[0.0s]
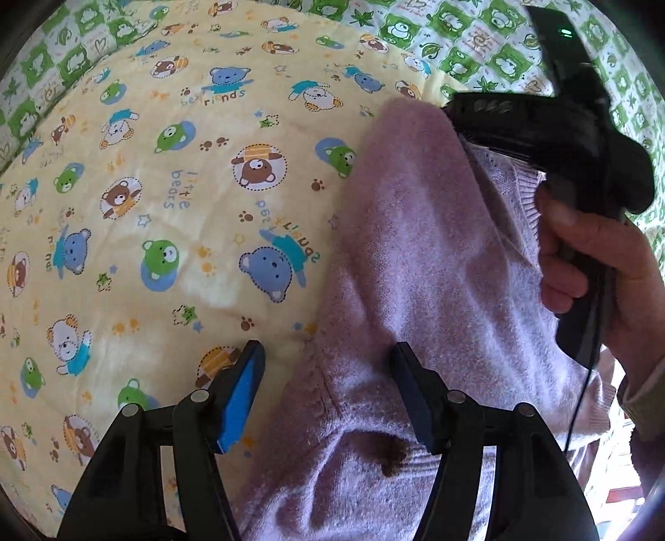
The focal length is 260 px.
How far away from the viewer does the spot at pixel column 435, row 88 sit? 6.7 inches.
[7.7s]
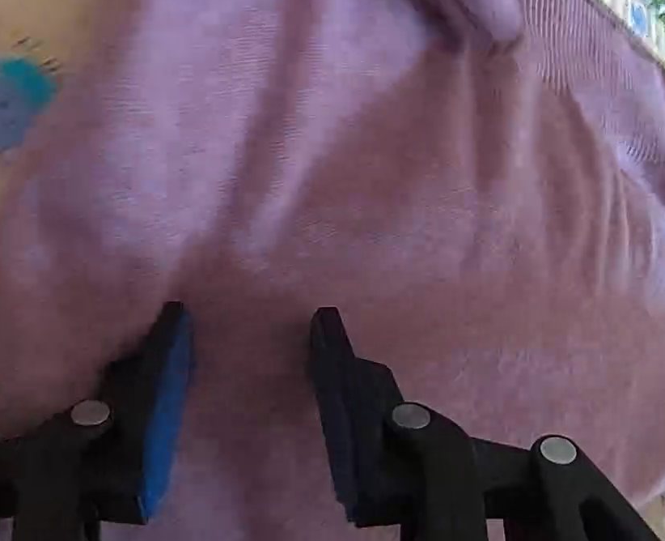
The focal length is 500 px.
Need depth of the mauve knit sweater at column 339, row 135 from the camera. 5.4 inches.
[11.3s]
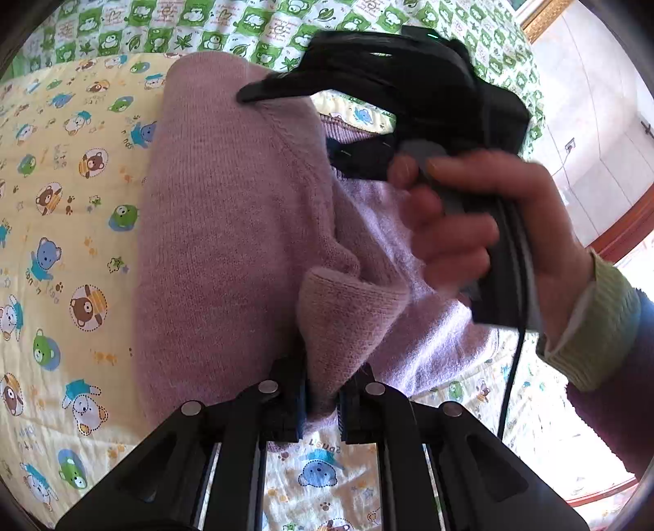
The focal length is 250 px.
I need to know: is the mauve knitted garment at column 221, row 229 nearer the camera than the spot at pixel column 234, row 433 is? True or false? False.
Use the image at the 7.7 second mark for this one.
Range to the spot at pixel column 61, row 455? 2.5 inches.
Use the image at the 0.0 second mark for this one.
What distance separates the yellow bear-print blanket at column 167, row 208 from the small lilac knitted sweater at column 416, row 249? 5.1 inches.
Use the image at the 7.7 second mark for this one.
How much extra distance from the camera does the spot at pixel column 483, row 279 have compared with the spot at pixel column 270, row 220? 1.4 inches.
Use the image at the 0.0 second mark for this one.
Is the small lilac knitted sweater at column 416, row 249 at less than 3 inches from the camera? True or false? False.
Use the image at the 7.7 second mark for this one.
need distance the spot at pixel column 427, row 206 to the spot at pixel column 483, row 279 1.2 inches.
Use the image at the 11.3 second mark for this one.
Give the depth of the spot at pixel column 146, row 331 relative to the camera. 4.1 inches.
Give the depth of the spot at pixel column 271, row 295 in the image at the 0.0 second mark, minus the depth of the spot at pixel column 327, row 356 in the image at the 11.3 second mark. 1.1 inches.
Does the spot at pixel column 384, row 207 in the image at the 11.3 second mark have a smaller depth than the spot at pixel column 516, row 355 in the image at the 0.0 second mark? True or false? False.
